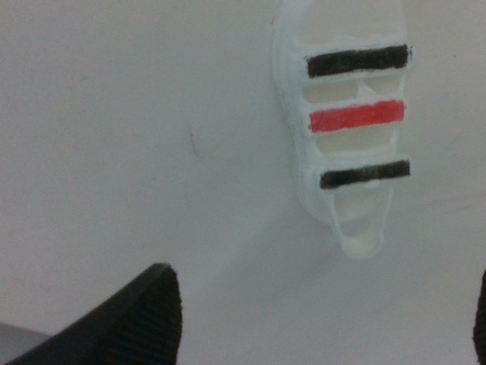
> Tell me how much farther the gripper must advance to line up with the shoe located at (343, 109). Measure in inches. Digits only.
3.4
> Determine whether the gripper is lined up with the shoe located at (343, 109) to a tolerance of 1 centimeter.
Nope
